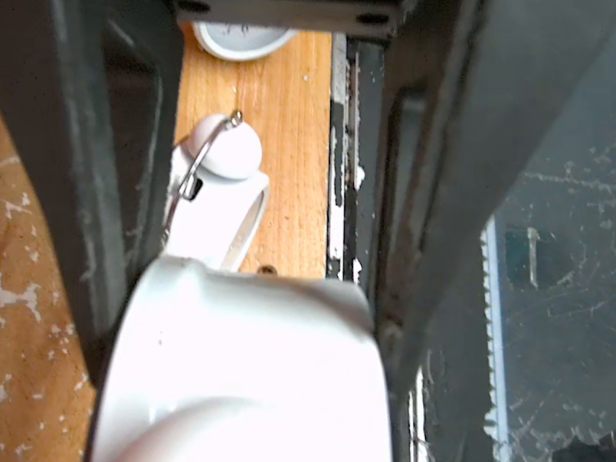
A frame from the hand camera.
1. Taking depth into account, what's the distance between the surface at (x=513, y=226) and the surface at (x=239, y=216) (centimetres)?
about 24.3 cm
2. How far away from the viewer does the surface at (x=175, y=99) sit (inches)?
about 4.2 in
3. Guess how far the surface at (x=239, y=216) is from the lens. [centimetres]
about 24.3 cm
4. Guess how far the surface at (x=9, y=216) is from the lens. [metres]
about 0.288 m
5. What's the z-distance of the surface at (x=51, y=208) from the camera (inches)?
about 3.0 in
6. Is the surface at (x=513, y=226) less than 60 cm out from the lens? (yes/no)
yes
